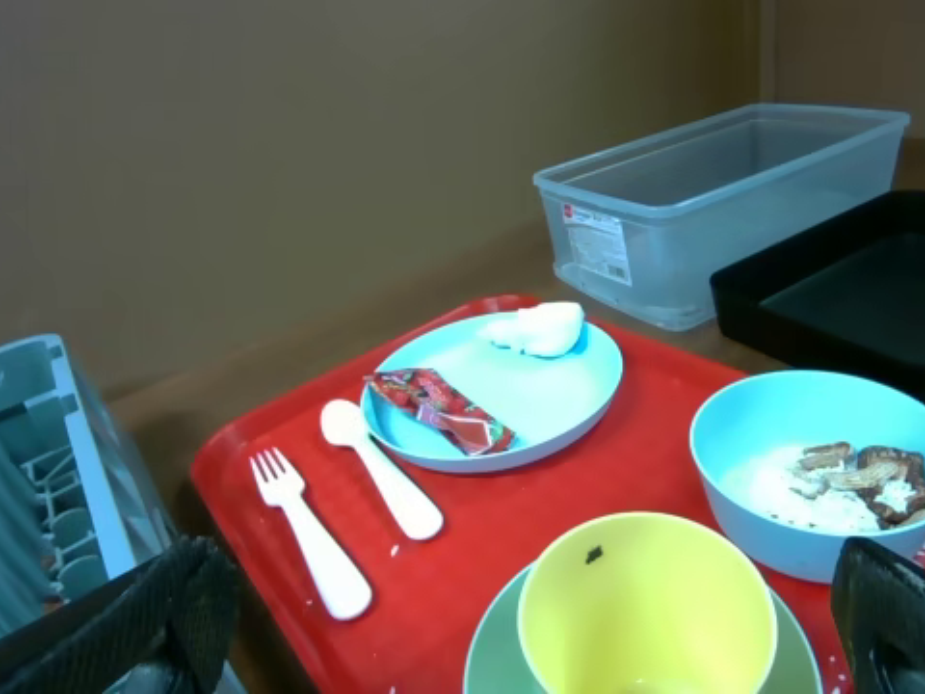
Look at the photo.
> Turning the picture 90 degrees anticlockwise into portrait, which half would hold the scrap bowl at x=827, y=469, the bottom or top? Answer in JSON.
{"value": "top"}
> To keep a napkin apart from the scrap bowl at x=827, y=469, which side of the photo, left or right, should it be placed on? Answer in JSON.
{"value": "left"}
